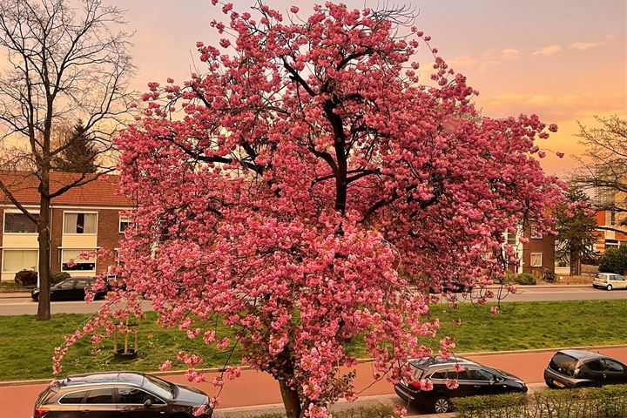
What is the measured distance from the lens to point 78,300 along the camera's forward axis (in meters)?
28.3

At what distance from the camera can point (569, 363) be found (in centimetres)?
1461

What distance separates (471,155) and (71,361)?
44.4 ft

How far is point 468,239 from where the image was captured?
9906 millimetres

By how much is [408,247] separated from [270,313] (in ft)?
11.8

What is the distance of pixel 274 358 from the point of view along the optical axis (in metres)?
8.71

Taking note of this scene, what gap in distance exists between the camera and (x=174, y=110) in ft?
36.0

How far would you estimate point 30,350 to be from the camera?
1641 centimetres

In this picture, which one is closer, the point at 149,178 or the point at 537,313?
the point at 149,178

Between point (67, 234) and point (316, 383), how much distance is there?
34.8 meters

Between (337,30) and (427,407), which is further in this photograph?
(427,407)

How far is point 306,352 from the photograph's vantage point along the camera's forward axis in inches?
278

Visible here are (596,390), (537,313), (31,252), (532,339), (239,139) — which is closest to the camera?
(239,139)

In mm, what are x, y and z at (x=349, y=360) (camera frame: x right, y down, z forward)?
(602, 2531, 7992)

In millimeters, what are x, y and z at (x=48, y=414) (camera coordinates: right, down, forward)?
(-5827, 4507, 10547)

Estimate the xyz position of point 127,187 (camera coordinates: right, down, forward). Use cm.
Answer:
(-409, -47, 1056)

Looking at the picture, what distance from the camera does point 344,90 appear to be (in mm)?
10062

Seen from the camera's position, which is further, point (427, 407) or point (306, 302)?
point (427, 407)

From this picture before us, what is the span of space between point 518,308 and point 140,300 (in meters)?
22.4

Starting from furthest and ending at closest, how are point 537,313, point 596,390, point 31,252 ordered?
point 31,252
point 537,313
point 596,390

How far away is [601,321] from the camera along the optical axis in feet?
79.4

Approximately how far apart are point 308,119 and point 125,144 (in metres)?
4.13

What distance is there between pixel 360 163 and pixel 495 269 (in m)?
3.74
